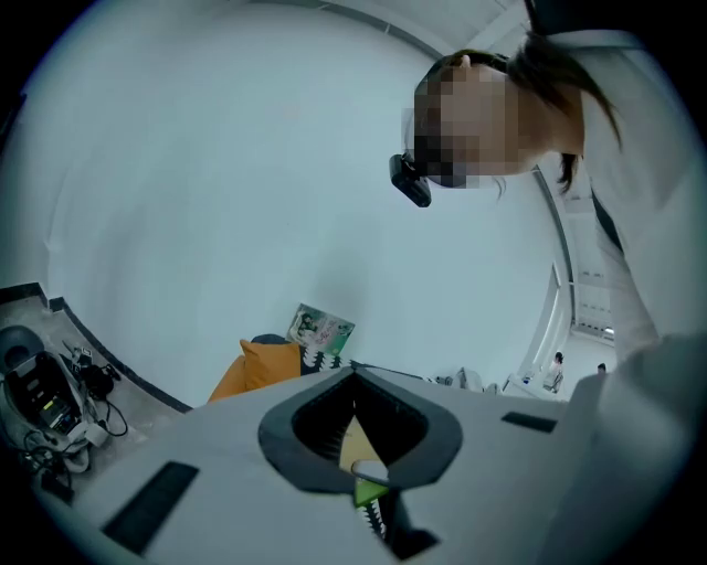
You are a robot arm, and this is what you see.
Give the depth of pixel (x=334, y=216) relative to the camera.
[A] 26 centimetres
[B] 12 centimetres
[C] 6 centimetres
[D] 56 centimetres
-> [D]
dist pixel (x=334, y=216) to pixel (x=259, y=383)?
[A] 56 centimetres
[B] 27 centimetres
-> [A]
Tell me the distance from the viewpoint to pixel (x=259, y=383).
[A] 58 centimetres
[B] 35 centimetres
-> [B]
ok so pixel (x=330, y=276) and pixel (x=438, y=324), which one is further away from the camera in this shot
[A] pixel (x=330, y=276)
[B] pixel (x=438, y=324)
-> [B]
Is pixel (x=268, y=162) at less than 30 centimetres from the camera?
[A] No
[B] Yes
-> [A]
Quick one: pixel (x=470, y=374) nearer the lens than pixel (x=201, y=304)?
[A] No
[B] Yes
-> [A]
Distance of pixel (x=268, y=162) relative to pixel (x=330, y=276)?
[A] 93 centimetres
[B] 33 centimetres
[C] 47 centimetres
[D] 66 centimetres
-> [C]
